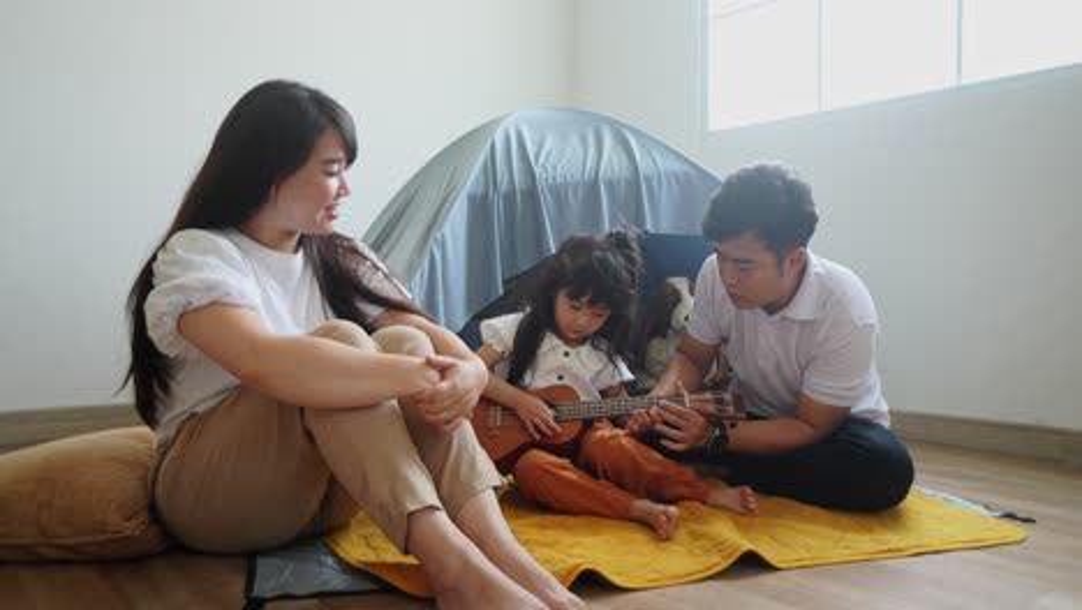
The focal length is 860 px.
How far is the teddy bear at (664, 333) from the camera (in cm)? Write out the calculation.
Edges: (679, 276), (645, 389)
True size ≈ 25.3 cm
Apparent size = √((679 − 645)² + (389 − 276)²) = 118 px
Distance = focal length × true size / apparent size = 860 × 25.3 / 118 = 184.4 cm
